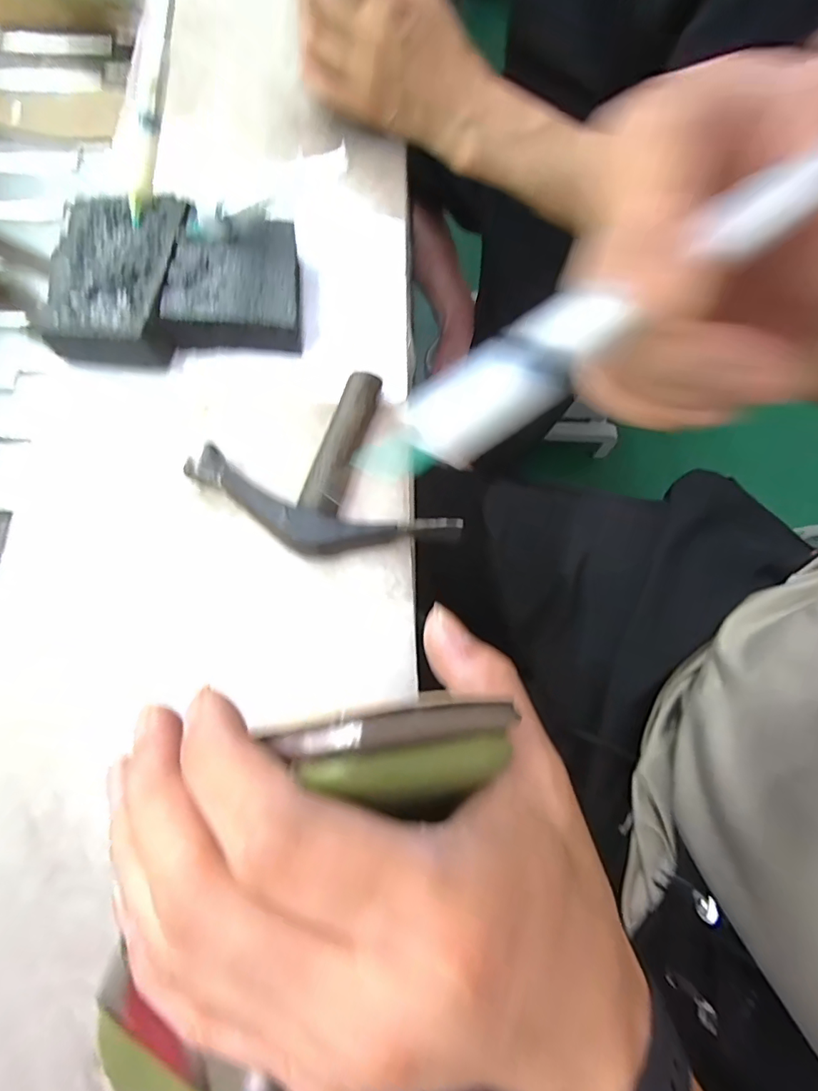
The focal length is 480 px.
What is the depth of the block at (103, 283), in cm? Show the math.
Edge pixels: (112, 196), (112, 367)
Real size ≈ 12.0 cm
Size in pixels = 367 - 196 = 171 px
Depth = focal length × real size / size in pixels = 480 × 12.0 / 171 = 33.7 cm
